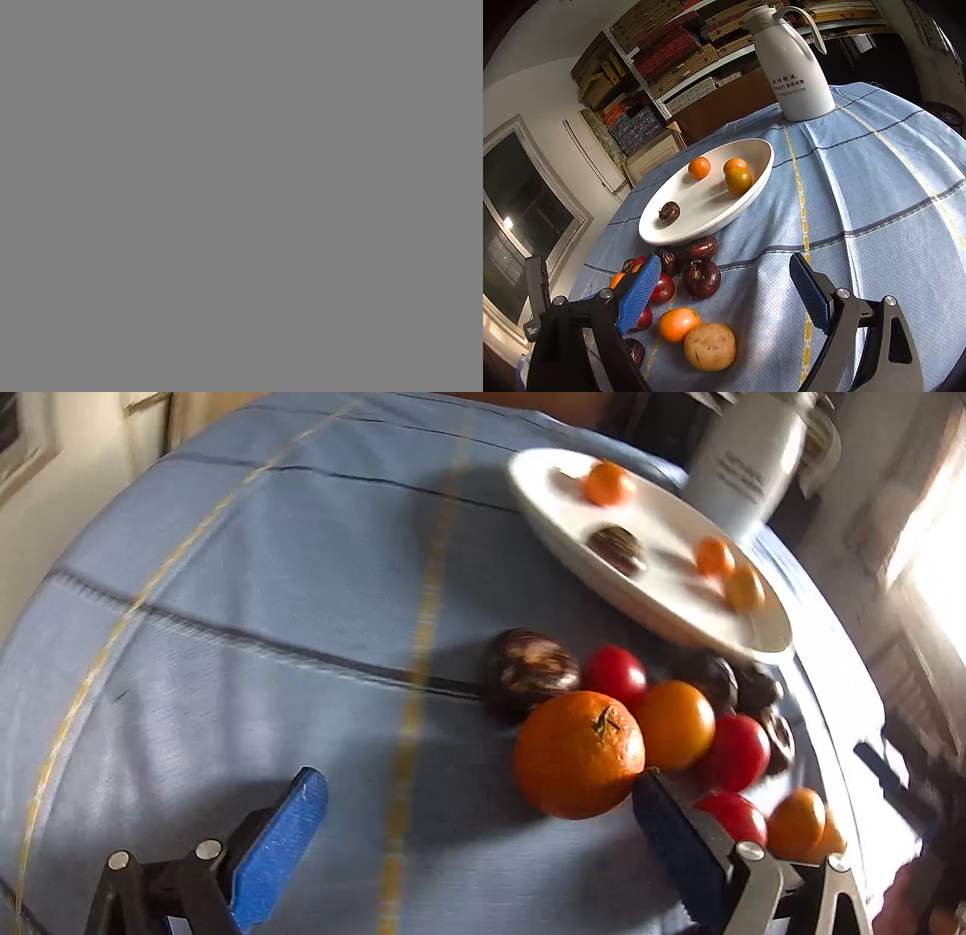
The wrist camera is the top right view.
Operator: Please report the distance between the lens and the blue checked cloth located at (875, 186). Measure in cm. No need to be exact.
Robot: 15
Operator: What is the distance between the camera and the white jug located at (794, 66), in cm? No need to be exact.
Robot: 29
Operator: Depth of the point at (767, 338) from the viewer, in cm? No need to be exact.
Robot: 11
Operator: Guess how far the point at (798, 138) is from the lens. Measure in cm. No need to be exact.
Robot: 32
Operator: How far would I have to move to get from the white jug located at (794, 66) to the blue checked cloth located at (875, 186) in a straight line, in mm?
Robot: 304
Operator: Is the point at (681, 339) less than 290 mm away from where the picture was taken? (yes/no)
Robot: yes
